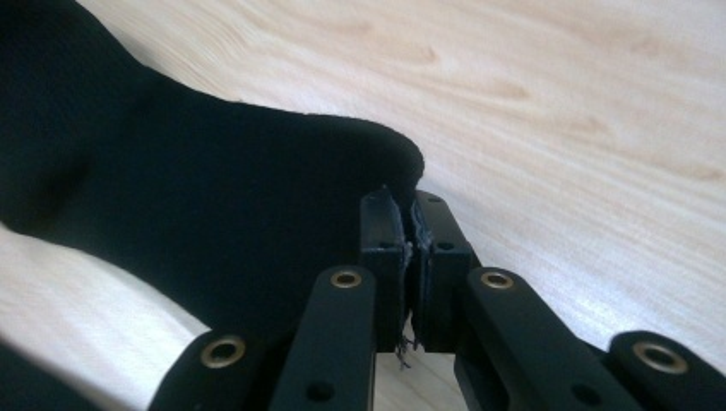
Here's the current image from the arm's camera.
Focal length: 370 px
Q1. Quick one: depth of the spot at <387, 172>?
[A] 68mm
[B] 291mm
[C] 33mm
[D] 141mm
A1. D

Q2. So how far away from us is the sock near <213, 196> in this picture?
[A] 332mm
[B] 161mm
A2. B

Q3. How far does the camera sit from the spot at <456, 29>?
[A] 202mm
[B] 49mm
[C] 99mm
A3. A

Q4. How far does the camera sit from the spot at <526, 166>?
[A] 162mm
[B] 320mm
[C] 82mm
A4. A

Q5. Which is nearer to us in this shot, the spot at <526, 230> or the spot at <608, 381>?
[A] the spot at <608, 381>
[B] the spot at <526, 230>
A5. A

Q6. Give an estimate of the distance between the spot at <387, 172> and the sock near <213, 196>.
[A] 177mm
[B] 117mm
[C] 77mm
A6. C

Q7. Let me check the distance from the spot at <47, 290> to the spot at <608, 381>.
[A] 192mm
[B] 98mm
A7. A

